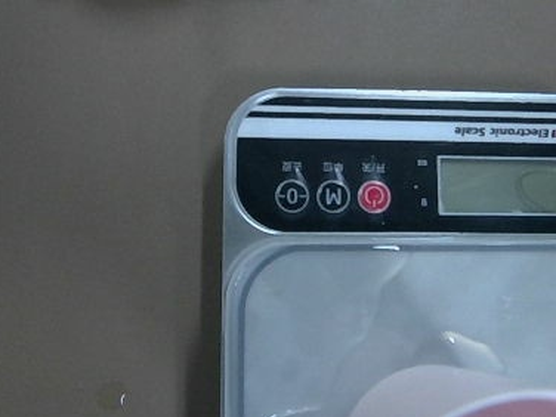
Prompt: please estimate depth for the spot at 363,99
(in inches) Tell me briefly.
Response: The camera is 9.6 inches from the spot at 363,99.

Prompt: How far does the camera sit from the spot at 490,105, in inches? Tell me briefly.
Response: Approximately 9.7 inches.

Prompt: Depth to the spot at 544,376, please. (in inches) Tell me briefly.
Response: Estimated at 8.9 inches.

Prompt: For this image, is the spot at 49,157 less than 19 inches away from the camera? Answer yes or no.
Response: yes

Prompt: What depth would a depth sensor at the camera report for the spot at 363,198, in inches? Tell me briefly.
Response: Approximately 9.4 inches.

